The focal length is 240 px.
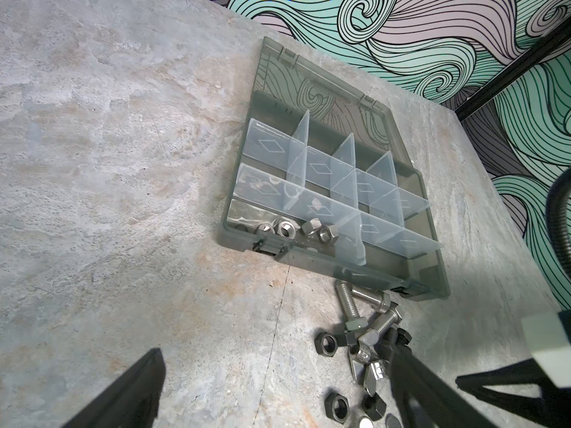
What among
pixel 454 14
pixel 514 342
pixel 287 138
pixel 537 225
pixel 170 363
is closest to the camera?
pixel 170 363

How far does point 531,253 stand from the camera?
0.630m

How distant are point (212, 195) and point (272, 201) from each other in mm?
70

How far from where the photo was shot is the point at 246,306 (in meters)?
0.239

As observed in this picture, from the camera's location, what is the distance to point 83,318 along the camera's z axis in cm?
17.9

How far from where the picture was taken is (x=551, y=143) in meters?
0.622

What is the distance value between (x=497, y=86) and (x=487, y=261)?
530 mm

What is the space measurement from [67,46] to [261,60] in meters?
0.268

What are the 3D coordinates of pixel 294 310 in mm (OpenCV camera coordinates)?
(9, 98, 259)

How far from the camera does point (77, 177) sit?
0.723 ft

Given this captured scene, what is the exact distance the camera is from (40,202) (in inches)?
7.84

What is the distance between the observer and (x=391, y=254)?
36.2cm

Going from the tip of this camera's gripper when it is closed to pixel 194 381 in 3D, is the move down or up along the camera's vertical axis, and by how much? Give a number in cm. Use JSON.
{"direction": "down", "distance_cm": 7.7}

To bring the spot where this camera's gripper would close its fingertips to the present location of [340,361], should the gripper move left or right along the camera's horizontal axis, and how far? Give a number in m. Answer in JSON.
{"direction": "right", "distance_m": 0.063}

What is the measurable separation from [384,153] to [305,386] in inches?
12.30

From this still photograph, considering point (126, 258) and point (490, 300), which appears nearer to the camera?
point (126, 258)

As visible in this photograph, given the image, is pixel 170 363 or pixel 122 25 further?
pixel 122 25

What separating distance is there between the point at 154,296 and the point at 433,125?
2.383ft

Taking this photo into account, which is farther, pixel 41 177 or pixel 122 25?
pixel 122 25

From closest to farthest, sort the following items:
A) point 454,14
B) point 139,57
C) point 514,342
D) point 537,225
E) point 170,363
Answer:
point 170,363, point 139,57, point 514,342, point 454,14, point 537,225

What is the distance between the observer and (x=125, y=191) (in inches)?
9.22

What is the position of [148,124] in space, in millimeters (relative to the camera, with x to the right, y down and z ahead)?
(-161, -97, 278)

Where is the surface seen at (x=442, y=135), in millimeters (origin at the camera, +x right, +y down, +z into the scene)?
(406, -188, 642)

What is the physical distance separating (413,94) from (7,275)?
830mm

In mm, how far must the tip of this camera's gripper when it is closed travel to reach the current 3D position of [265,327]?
155

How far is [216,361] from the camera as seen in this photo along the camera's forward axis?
0.206m

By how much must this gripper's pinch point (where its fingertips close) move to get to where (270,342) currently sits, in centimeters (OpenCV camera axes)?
(-1.1, 6.6, 14.1)
